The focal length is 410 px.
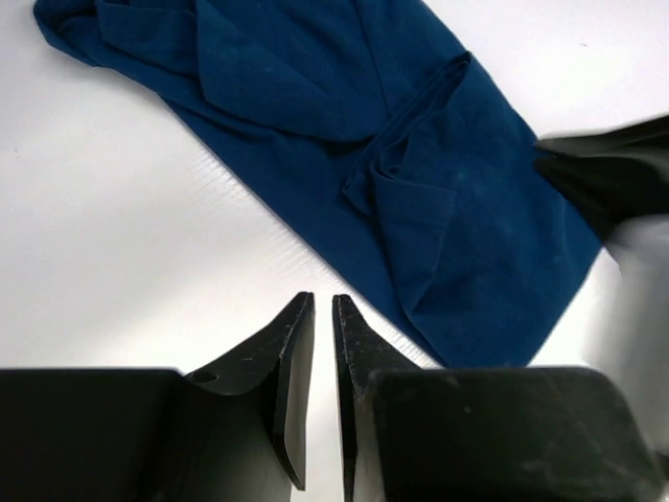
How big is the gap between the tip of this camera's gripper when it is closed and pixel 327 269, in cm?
14.0

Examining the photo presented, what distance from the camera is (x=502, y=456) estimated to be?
1.15 inches

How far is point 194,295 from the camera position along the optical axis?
0.879ft

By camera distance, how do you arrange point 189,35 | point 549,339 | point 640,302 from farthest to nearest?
point 549,339, point 189,35, point 640,302

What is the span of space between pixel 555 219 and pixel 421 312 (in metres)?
0.123

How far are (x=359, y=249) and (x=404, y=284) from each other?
4.0 centimetres

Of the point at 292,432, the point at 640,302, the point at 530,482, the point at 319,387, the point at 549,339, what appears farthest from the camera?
the point at 549,339

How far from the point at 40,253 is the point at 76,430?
0.272 metres

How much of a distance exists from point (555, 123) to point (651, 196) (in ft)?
0.748

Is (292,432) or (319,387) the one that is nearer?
(292,432)

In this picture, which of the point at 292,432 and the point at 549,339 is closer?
the point at 292,432

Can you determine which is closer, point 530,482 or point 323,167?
point 530,482

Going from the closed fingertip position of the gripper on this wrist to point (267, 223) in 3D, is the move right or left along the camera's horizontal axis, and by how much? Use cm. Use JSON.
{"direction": "left", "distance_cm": 4.2}

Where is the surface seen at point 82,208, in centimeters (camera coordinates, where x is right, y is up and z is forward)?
(-16.0, 3.0, 25.4)

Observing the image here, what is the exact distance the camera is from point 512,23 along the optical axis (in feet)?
1.087

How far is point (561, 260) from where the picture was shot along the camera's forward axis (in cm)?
31.1

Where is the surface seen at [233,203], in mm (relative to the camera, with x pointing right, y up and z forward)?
(-70, 36, 276)

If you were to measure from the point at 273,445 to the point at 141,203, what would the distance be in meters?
0.235

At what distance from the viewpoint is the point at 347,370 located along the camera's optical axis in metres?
0.078

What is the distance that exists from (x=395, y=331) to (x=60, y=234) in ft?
0.752

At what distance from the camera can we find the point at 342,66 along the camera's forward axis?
0.280 m

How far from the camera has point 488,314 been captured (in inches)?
11.97

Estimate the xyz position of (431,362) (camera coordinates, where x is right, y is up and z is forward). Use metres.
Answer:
(0.069, -0.077, 0.300)

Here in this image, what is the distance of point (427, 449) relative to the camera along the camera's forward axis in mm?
30

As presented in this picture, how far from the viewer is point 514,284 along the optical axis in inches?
12.09

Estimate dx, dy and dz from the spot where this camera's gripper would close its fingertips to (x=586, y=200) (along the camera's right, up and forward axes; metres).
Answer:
(0.113, 0.040, 0.025)

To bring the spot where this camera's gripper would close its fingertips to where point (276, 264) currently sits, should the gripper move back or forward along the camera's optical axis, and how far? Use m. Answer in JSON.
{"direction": "forward", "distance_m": 0.131}
